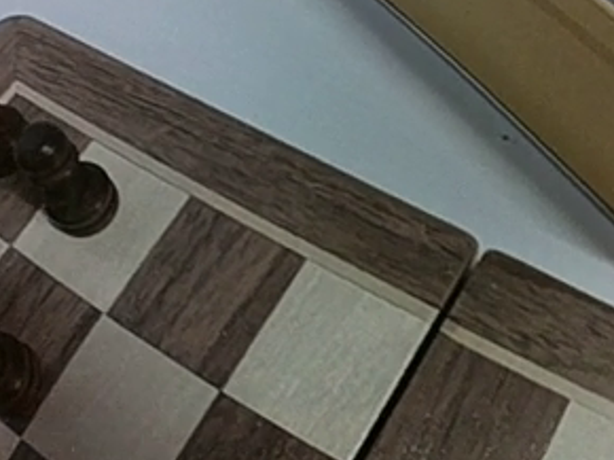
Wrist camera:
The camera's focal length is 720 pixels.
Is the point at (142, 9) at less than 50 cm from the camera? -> yes
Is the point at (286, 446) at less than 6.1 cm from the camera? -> no
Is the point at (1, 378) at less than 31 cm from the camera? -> yes
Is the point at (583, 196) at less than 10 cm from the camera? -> no
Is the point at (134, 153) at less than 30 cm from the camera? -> yes
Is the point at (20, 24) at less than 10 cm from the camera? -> no
